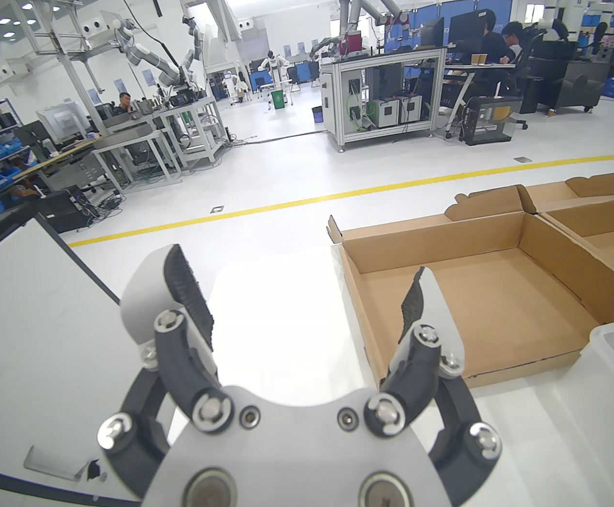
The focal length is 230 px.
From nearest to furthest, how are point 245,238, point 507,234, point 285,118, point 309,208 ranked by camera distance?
point 507,234, point 245,238, point 309,208, point 285,118

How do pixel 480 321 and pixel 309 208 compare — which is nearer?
pixel 480 321

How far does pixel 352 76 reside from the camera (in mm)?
2576

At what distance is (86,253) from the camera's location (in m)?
2.043

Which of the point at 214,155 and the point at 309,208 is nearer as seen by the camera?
the point at 309,208

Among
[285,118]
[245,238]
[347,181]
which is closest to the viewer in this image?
[245,238]

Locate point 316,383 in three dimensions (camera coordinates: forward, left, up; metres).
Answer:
(0.288, -0.013, -0.164)

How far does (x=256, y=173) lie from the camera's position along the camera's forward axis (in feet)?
9.416

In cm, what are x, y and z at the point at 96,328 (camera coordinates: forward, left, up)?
(45.9, 45.7, -16.2)

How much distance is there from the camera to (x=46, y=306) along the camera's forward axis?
36.6 centimetres

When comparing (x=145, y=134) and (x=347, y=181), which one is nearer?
(x=347, y=181)

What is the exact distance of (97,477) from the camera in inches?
12.73

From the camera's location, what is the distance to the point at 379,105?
9.006 ft

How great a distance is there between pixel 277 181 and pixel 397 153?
4.566 ft

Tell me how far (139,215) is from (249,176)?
53.44 inches

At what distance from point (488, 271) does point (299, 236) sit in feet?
4.702

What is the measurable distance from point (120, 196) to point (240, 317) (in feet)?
12.461

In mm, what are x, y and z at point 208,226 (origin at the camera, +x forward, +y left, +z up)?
(2065, 898, 249)

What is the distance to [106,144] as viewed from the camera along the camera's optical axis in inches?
115.83

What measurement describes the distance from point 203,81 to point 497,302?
5305 millimetres

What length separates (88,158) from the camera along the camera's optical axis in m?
3.003

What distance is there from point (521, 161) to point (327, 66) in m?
2.236

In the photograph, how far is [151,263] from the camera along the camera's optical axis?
0.090 m
